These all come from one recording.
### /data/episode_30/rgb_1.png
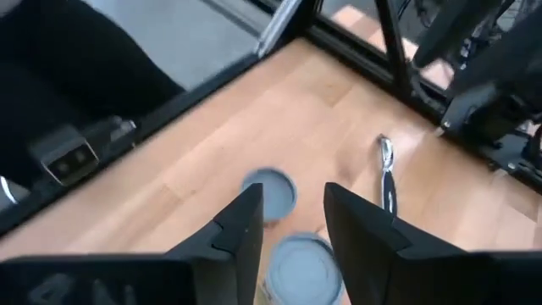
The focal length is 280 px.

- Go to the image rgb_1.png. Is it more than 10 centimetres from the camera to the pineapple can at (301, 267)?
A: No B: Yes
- B
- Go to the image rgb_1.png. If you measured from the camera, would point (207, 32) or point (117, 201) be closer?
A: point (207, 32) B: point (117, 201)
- B
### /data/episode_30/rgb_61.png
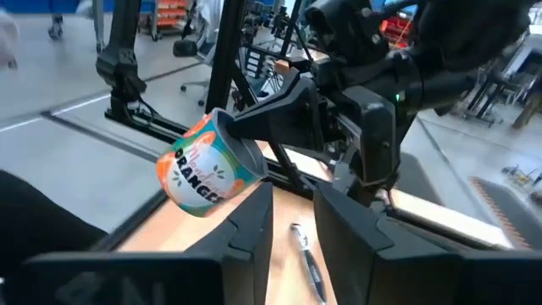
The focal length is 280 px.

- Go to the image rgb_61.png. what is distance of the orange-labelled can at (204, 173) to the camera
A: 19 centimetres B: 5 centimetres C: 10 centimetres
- A
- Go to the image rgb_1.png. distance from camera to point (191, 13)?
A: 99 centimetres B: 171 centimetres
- B
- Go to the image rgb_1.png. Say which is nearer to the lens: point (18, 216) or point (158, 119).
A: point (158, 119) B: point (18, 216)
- B
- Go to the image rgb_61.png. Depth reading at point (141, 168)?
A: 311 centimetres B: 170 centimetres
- B
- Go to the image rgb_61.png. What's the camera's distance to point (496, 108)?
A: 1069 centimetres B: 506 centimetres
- B
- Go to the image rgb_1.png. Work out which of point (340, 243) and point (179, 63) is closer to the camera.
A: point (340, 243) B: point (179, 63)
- A
